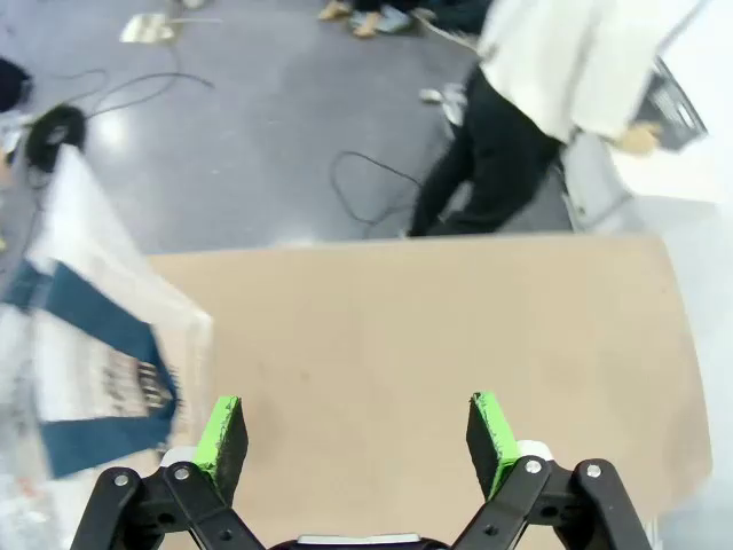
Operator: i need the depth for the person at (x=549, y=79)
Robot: 687 mm
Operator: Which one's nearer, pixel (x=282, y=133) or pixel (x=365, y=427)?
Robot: pixel (x=365, y=427)
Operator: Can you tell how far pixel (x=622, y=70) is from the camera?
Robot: 556 mm
